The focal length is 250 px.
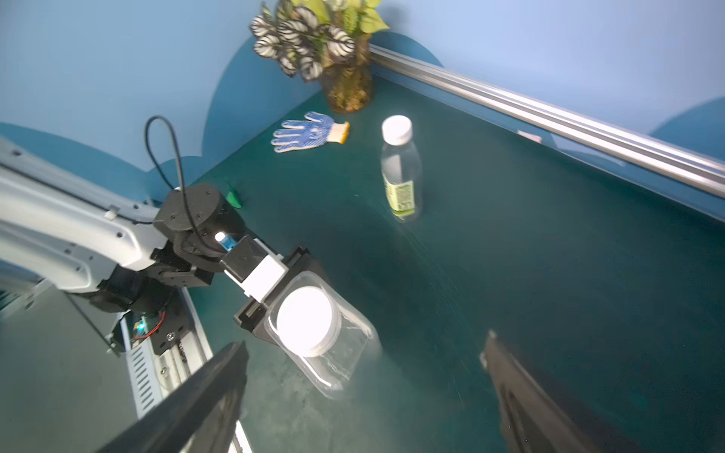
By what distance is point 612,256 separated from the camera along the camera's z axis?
39.9 cm

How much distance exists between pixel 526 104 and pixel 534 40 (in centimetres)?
10.4

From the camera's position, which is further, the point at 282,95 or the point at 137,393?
the point at 282,95

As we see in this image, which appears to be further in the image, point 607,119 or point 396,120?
point 607,119

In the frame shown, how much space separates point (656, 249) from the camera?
0.392m

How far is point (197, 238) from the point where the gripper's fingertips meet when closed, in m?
0.254

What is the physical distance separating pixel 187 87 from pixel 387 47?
0.541 meters

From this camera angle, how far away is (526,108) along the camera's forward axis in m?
0.520

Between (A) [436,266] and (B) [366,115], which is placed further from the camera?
(B) [366,115]

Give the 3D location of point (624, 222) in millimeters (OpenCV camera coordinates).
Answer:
(436, 17, 423)

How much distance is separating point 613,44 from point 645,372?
43.1 cm

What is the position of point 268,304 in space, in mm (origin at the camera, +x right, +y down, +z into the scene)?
(-93, 84, 249)

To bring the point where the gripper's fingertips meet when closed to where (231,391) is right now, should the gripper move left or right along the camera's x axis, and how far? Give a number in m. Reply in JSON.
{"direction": "left", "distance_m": 0.049}

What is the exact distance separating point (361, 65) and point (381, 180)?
305 millimetres

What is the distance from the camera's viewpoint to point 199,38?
0.587m

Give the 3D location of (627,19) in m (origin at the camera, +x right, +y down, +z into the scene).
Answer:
(0.372, -0.252, 0.356)

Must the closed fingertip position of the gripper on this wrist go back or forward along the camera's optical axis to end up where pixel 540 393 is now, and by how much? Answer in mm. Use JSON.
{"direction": "back", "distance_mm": 22}

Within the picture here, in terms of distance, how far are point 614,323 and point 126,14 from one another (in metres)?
0.970

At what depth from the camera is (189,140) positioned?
673mm

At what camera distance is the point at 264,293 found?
0.802 feet

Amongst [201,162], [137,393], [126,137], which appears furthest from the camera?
[201,162]

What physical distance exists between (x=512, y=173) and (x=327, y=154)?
1.401ft

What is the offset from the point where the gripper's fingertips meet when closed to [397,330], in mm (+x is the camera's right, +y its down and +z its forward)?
(49, 124, 309)

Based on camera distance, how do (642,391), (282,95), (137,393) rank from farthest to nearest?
(282,95) → (137,393) → (642,391)

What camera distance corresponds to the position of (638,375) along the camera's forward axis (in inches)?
12.61

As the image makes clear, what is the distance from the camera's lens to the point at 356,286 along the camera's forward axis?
45.6 centimetres

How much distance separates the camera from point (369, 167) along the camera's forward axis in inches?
23.87
